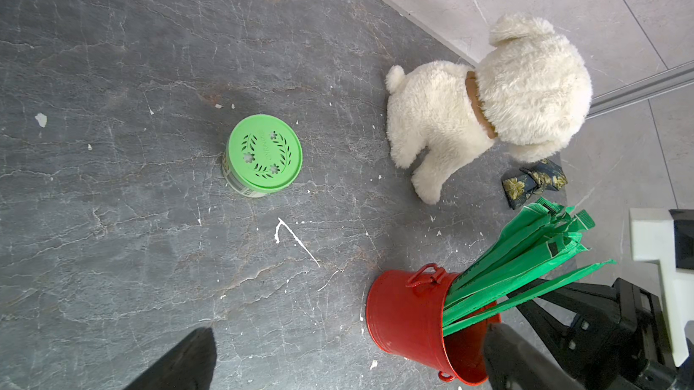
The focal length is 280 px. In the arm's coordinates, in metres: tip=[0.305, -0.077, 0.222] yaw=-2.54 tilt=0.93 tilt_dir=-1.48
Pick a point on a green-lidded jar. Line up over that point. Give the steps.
Green-lidded jar: at (264, 153)
Where the gripper would land: (228, 305)
Offset right in the picture: about 0.005 m
Offset up in the picture: about 0.123 m
Picture right, in the arm's axes = (cos(yaw), sin(yaw)) = (cos(-2.54), sin(-2.54)) = (-0.824, -0.566)
Picture up, in the arm's axes = (-sin(yaw), cos(yaw)) = (0.566, -0.824)
Move = offset right * picture right + offset up * picture up = 0.005 * (-0.824, -0.566) + 0.123 * (0.566, -0.824) = (0.065, -0.104) m
New position = tip + move = (0.305, -0.077) + (0.065, -0.104) = (0.370, -0.181) m
Distance to move = sqrt(0.065^2 + (-0.104)^2) = 0.123 m
Lined up before the move (within 0.02 m)? 0.123 >= 0.02, so no
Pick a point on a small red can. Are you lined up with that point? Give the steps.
Small red can: at (402, 315)
Where the gripper would land: (228, 305)
Offset right in the picture: about 0.155 m
Offset up in the picture: about -0.011 m
Picture right, in the arm's axes = (cos(yaw), sin(yaw)) = (cos(-2.54), sin(-2.54)) = (-0.824, -0.566)
Picture up, in the arm's axes = (-sin(yaw), cos(yaw)) = (0.566, -0.824)
Move = offset right * picture right + offset up * picture up = 0.155 * (-0.824, -0.566) + (-0.011) * (0.566, -0.824) = (-0.134, -0.079) m
New position = tip + move = (0.305, -0.077) + (-0.134, -0.079) = (0.171, -0.156) m
Distance to move = sqrt((-0.134)^2 + (-0.079)^2) = 0.156 m
Lined up (within 0.02 m)? 0.156 >= 0.02, so no
